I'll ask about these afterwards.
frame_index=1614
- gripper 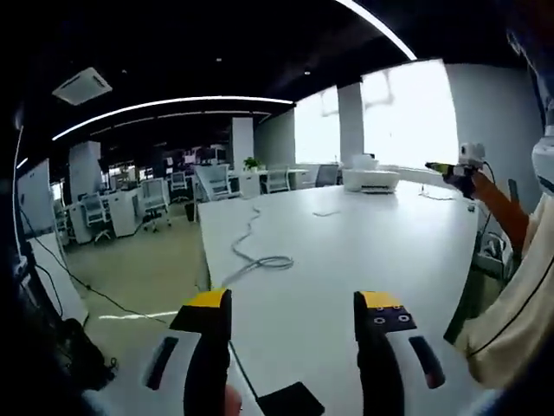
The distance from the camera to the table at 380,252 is 0.41 m.
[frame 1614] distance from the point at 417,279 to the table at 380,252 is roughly 0.14 m
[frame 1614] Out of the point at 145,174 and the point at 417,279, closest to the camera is the point at 417,279.
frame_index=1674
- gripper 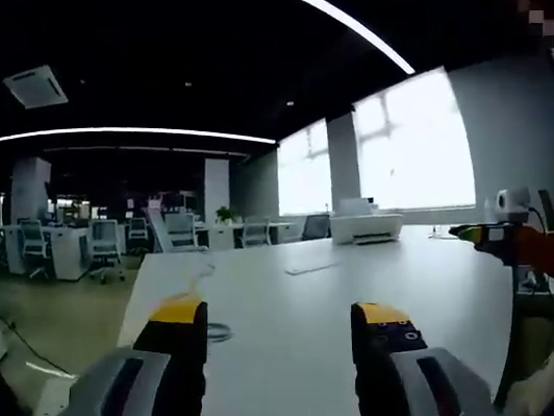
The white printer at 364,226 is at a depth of 1.18 m.
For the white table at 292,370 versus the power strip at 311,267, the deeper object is the power strip.
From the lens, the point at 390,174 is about 2.76 m away.
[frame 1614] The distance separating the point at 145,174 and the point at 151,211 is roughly 0.96 m.
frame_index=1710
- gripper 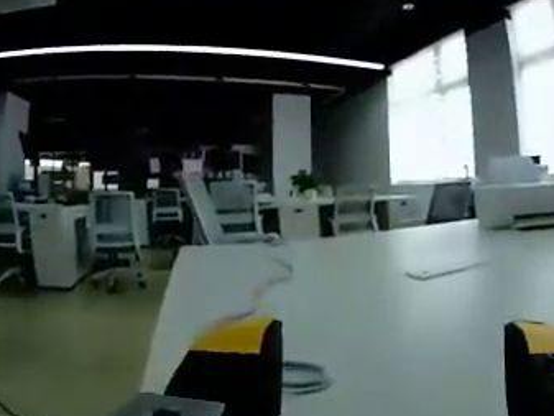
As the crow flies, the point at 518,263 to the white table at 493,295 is 0.21 m.
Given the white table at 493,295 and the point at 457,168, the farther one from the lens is the point at 457,168.
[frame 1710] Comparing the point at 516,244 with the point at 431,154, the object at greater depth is the point at 431,154.
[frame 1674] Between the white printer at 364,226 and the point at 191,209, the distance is 4.95 m.
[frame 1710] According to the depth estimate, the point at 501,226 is 1.03 m from the camera.
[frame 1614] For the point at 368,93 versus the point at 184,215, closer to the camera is the point at 368,93.
